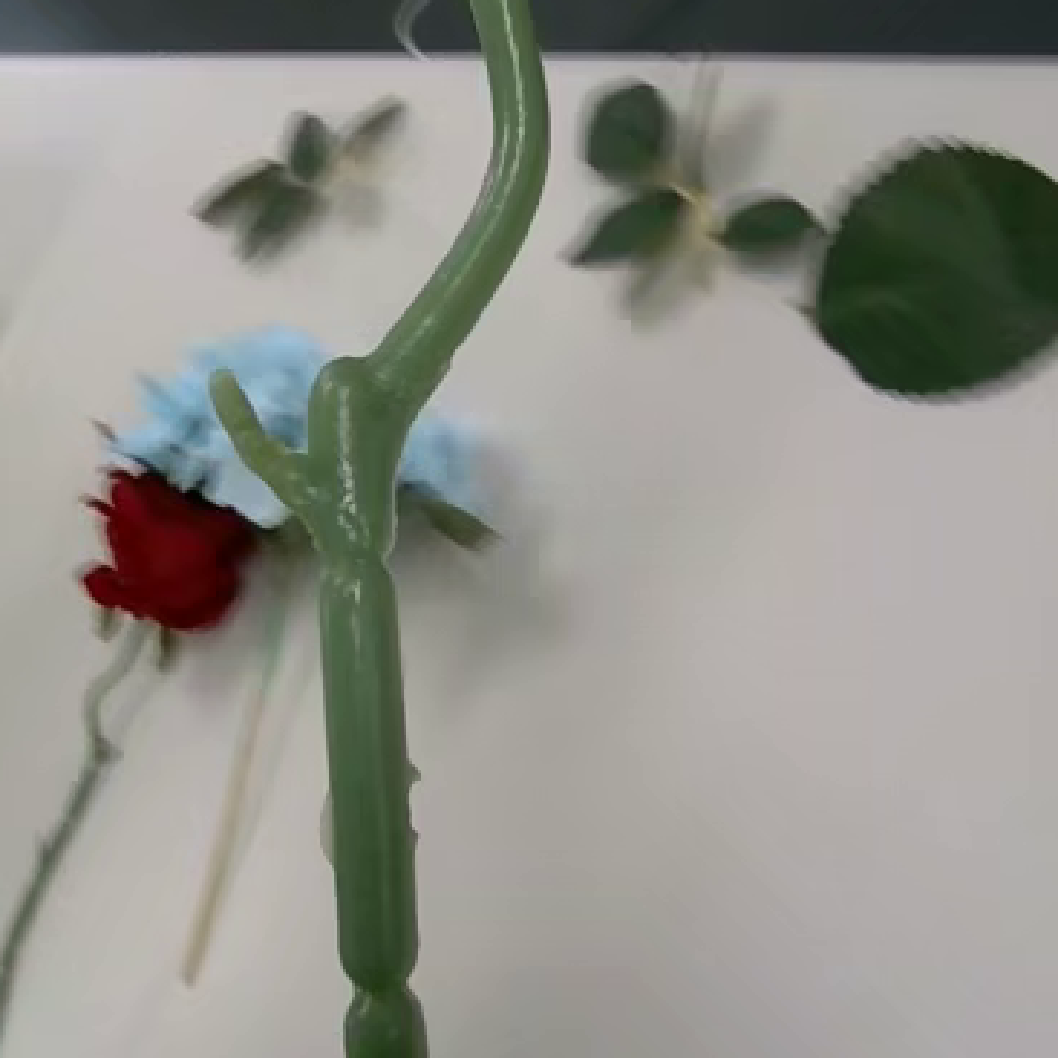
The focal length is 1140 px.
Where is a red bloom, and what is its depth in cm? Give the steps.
Location: (162, 554)
Edges: (105, 534), (239, 576)
Size in the image = sqrt((239 - 105)**2 + (576 - 534)**2) = 140 px
Real size ~ 6.6 cm
Distance from the camera = focal length * real size / size in the image = 1140 * 6.6 / 140 = 53.7 cm
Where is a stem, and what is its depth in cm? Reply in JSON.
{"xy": [96, 753], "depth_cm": 57.5}
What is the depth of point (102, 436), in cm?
67.6
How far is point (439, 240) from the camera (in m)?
0.577
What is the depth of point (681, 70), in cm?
52.5
